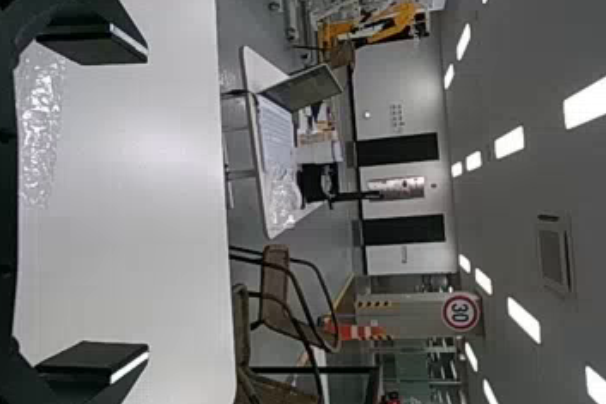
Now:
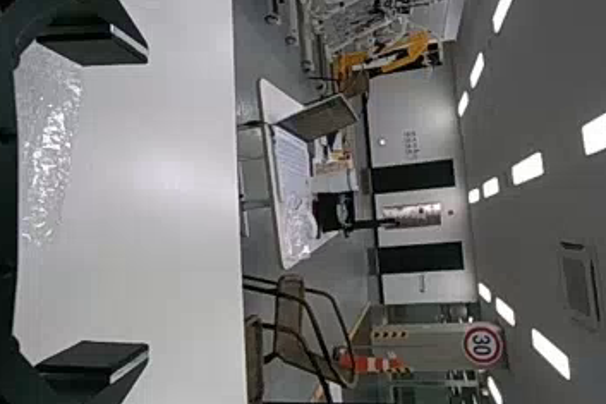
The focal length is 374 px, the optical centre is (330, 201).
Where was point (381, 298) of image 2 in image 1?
[365, 269]
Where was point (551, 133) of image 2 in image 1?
[533, 107]
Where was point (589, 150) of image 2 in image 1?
[570, 124]
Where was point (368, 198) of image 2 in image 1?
[352, 171]
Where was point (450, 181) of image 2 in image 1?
[434, 154]
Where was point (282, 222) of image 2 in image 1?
[266, 192]
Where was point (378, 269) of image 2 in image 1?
[362, 240]
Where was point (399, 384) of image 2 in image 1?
[380, 351]
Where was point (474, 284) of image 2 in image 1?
[455, 255]
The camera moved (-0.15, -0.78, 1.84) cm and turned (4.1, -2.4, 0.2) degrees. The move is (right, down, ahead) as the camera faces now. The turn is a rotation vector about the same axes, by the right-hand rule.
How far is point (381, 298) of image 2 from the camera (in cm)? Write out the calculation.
In image 1: (365, 269)
Lens distortion: small
With the camera's turn undone = (365, 269) rotated by (-4.1, 2.4, -0.2) degrees = (382, 297)
Parallax in x = 382 − 381 = 1 px, too small to triangulate
Depth ≈ 936.8 cm
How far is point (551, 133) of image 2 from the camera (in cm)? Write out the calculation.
In image 1: (533, 107)
Lens distortion: small
With the camera's turn undone = (533, 107) rotated by (-4.1, 2.4, -0.2) degrees = (550, 132)
Parallax in x = 550 − 551 = -1 px, too small to triangulate
Depth ≈ 419.0 cm
